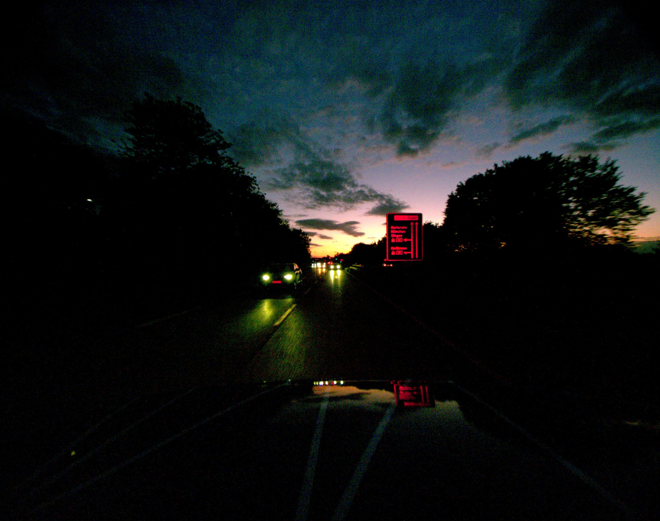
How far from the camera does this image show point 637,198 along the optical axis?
1772 centimetres

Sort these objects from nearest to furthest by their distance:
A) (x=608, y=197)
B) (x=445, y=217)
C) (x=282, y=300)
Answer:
(x=282, y=300) → (x=608, y=197) → (x=445, y=217)

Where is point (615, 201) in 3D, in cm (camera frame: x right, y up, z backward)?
(2200, 475, -1793)

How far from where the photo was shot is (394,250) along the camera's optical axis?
15800 millimetres

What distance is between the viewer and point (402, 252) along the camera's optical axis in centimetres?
1581

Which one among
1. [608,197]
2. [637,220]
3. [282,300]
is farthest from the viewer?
[608,197]

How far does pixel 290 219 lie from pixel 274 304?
145ft

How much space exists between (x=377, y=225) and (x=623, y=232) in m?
18.2

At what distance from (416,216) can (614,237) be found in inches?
718

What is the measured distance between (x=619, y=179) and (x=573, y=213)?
125 inches

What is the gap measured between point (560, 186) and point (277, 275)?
26448 millimetres

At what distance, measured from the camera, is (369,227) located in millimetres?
16116

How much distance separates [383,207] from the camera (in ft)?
51.5

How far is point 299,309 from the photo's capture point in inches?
328

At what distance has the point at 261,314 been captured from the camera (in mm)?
7824

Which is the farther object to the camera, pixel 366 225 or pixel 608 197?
pixel 608 197

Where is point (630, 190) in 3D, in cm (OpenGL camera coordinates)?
(2222, 539, -1721)

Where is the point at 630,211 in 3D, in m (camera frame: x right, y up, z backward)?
(21.81, 3.77, -16.91)

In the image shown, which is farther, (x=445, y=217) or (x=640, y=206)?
(x=445, y=217)

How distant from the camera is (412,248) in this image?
624 inches

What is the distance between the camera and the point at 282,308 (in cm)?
875

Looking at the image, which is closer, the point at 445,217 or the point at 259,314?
the point at 259,314

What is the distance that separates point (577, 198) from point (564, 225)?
2.28 m
